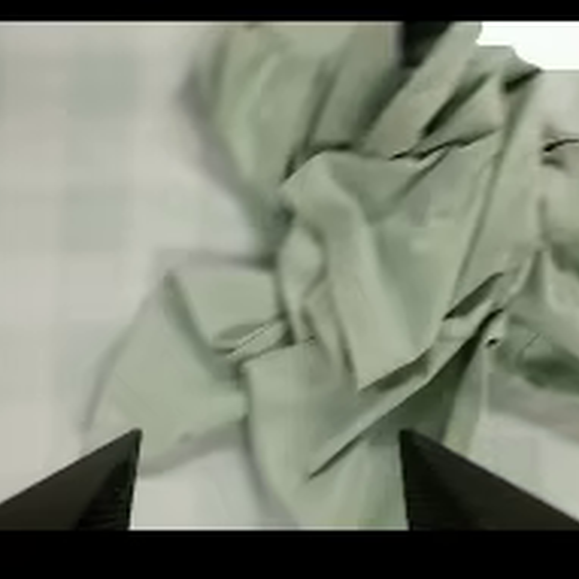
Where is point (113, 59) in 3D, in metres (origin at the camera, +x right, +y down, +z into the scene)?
(-0.106, -0.139, 0.420)

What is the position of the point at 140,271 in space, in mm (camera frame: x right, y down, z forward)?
(-86, -11, 401)

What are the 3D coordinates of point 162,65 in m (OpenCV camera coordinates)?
(-0.077, -0.136, 0.424)

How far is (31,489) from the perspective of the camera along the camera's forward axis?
146 mm

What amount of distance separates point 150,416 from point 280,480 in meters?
0.081

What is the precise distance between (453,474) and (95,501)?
0.082 metres

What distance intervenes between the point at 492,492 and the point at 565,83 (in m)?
0.378

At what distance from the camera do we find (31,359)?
1.259 feet

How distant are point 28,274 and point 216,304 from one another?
0.355ft

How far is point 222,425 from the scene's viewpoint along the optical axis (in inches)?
15.40

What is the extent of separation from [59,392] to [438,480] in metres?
0.273

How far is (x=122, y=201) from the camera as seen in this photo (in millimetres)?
407

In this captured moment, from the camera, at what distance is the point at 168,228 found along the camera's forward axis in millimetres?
408

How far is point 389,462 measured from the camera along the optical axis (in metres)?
0.390

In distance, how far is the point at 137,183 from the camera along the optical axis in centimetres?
41.0

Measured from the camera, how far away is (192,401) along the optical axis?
15.34 inches

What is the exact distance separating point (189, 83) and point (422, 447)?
31.2cm

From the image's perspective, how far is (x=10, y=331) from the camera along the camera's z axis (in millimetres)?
385
